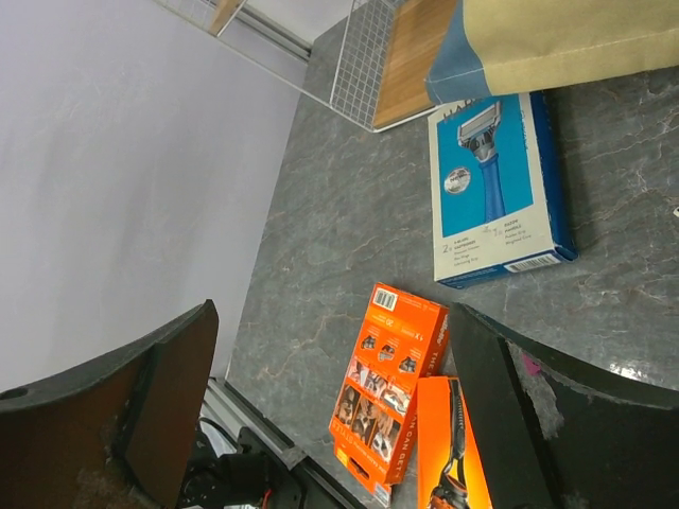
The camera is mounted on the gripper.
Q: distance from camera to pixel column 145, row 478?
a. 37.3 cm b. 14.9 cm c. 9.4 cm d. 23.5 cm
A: c.
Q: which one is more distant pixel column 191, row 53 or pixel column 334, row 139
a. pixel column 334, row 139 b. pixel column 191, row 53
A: b.
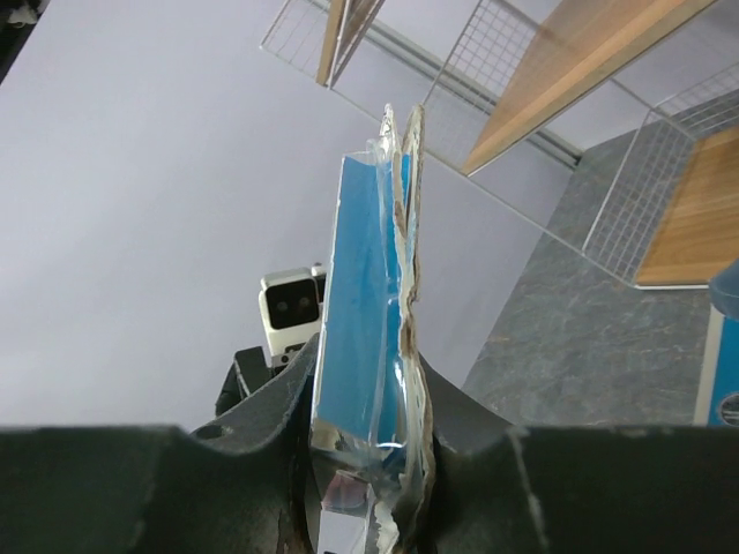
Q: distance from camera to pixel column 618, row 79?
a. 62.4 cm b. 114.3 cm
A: a.
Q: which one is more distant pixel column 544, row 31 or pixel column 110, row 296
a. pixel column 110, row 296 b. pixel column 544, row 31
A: a.
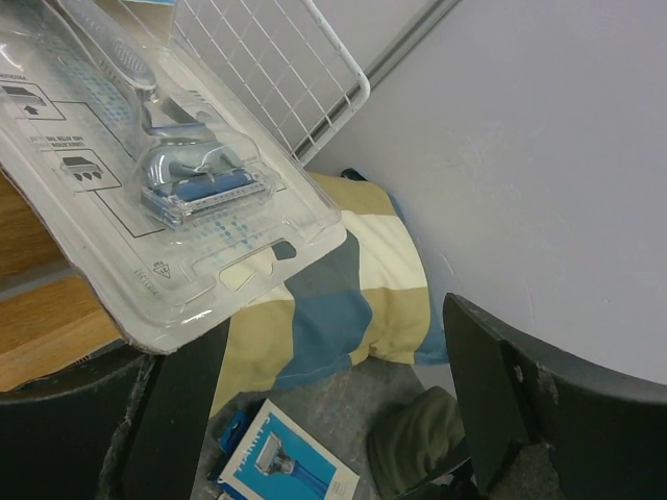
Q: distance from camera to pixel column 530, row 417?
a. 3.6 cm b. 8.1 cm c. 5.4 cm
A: b.
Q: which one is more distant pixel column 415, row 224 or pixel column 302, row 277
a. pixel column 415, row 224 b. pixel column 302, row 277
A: a.
